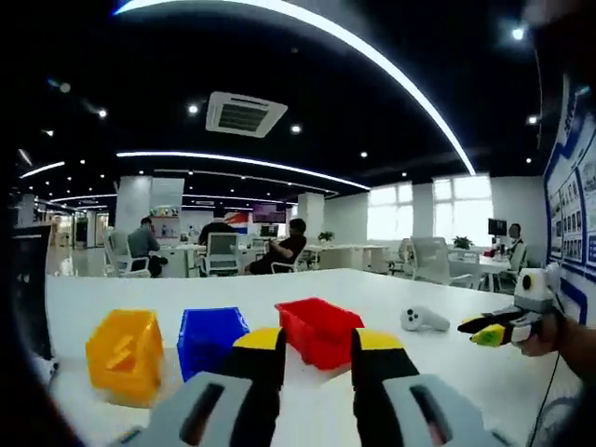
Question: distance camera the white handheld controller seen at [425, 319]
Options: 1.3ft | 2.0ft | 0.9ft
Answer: 1.3ft

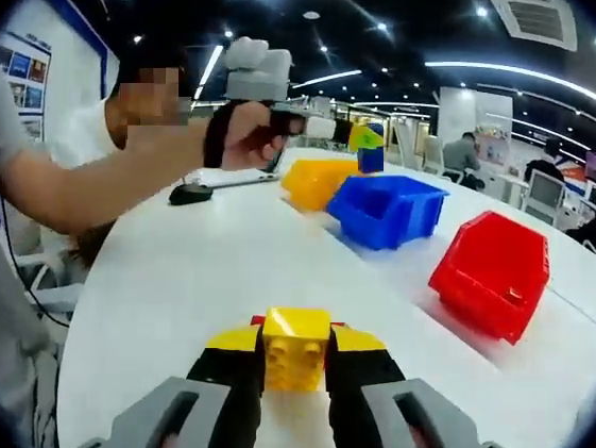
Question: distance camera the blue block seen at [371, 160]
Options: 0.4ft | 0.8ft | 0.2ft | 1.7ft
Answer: 0.8ft

